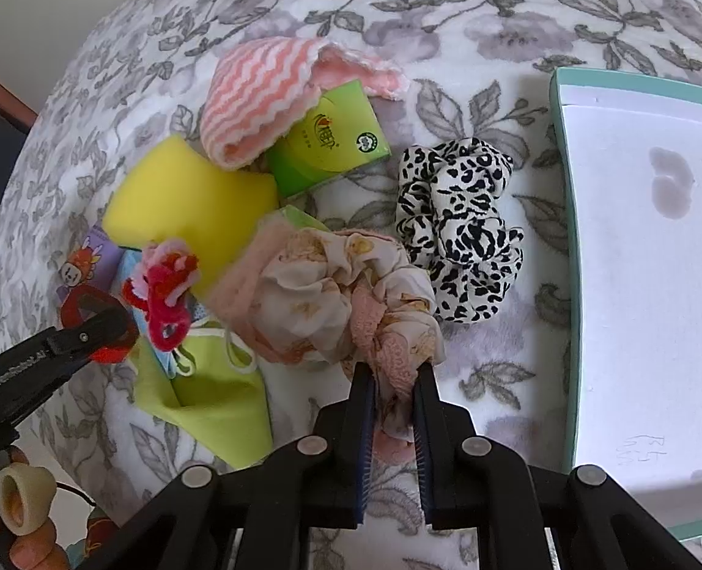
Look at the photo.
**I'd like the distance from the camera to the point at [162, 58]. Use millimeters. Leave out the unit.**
326

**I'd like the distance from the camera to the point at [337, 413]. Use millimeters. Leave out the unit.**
97

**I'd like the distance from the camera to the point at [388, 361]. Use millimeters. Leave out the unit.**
112

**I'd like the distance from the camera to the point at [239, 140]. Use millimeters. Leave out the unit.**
168

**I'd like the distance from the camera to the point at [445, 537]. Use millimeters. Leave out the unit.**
146

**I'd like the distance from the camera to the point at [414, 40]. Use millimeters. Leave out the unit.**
217

